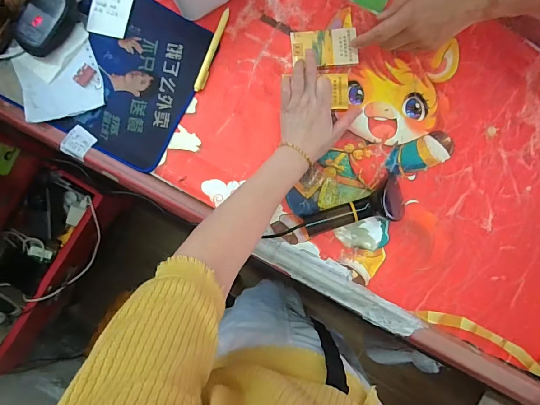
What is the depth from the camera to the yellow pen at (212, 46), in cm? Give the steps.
Edge pixels: (228, 8), (197, 92)
Real size across the view ≈ 14.0 cm
Apparent size = √((228 - 197)² + (92 - 8)²) = 90 px
Focal length ≈ 350 px
Depth = focal length · real size / apparent size = 350 · 14.0 / 90 = 54.4 cm
